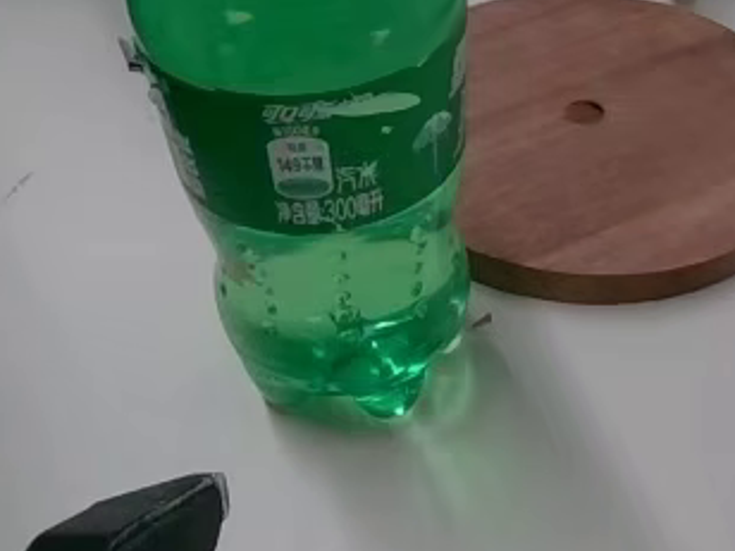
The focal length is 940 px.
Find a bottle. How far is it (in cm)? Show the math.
Position in the image: (309, 151)
Opposite edges: (167, 131), (461, 127)
Span in the image = sqrt((461 - 167)**2 + (131 - 127)**2) = 294 px
Physical span ~ 5.3 cm
Distance from the camera = focal length * physical span / span in the image = 940 * 5.3 / 294 = 16.9 cm
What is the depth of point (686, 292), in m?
0.258
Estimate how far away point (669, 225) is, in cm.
26.2
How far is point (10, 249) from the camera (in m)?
0.271
